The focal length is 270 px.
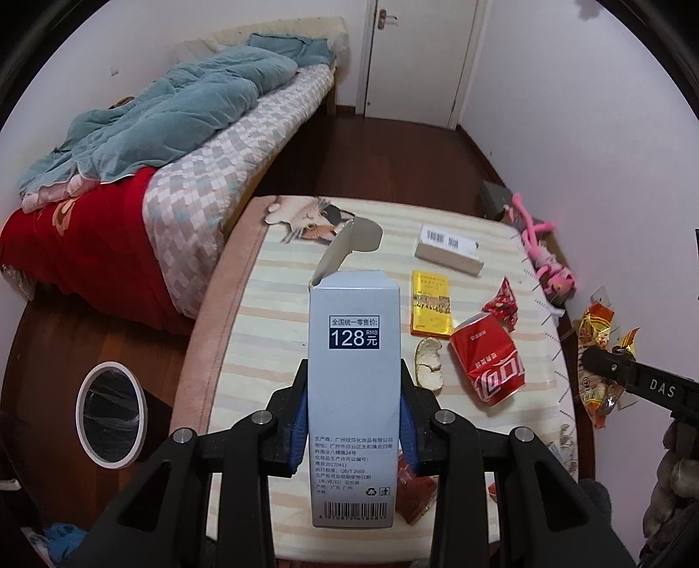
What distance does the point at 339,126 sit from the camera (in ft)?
5.670

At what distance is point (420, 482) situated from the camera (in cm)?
21.5

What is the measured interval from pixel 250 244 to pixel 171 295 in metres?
0.275

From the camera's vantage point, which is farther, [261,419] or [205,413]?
[205,413]

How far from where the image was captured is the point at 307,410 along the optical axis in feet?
0.290

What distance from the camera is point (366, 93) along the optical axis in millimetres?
1760

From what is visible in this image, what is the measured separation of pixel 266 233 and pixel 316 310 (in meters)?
0.373

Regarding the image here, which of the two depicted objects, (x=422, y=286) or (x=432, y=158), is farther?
(x=432, y=158)

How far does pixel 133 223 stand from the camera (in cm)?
39.2

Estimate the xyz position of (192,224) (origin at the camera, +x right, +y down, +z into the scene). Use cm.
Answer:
(-28.5, -13.1, 40.7)

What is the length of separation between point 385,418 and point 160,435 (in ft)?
2.099

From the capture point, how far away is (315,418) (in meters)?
0.087

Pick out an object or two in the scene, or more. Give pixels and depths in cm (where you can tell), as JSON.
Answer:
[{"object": "teal blanket", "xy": [175, 100], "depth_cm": 45.6}, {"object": "striped table", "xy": [279, 280], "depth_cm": 37.2}, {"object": "white door", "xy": [419, 56]}, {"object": "red cover", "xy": [87, 244]}, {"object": "bed", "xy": [244, 144], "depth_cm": 54.8}]

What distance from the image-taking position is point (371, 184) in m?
1.277

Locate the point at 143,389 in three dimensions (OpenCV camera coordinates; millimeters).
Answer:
(-473, 209, 443)

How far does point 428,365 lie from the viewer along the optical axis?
313 mm

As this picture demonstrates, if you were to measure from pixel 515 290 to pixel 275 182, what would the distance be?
47.37 inches

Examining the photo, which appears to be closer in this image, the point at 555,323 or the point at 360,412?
the point at 360,412
